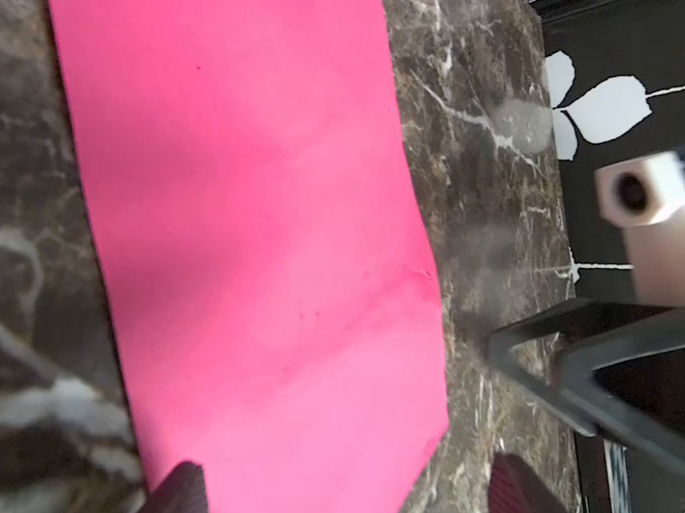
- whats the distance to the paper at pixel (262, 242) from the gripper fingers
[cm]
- 6.1 centimeters
